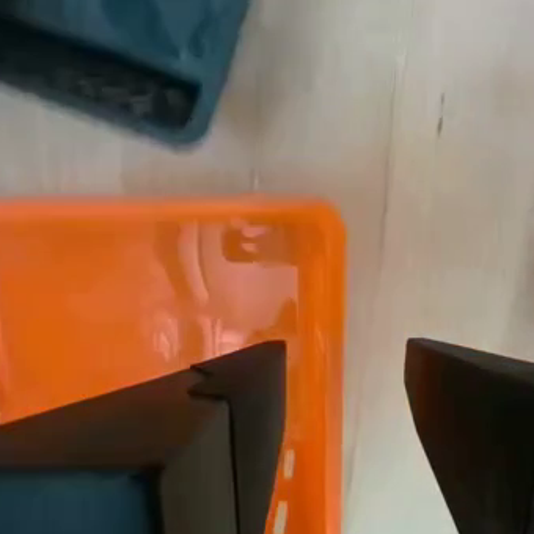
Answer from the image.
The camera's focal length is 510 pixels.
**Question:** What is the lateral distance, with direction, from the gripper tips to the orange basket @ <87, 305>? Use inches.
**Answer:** left: 3.3 inches

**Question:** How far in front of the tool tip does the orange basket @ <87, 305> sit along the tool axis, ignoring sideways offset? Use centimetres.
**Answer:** around 6.8 centimetres

